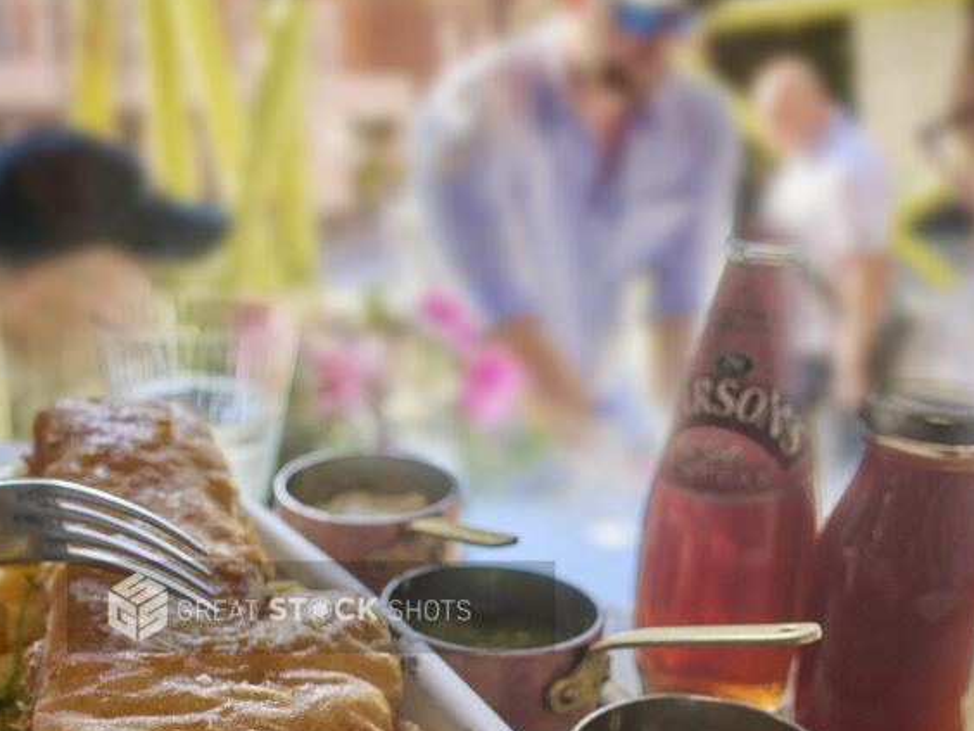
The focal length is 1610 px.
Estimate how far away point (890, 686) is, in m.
0.54
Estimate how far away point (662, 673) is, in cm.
59.6
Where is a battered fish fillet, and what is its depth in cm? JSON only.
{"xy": [196, 690], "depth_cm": 46.8}
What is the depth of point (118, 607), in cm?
50.4
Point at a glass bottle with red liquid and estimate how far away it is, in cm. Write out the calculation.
Pixel: (734, 489)
Endpoints: (710, 695), (757, 242)
Size in pixels = √((757 - 710)² + (695 - 242)²) = 455 px
Physical size ≈ 16.1 cm
Distance = focal length × physical size / size in pixels = 1610 × 16.1 / 455 = 57.0 cm
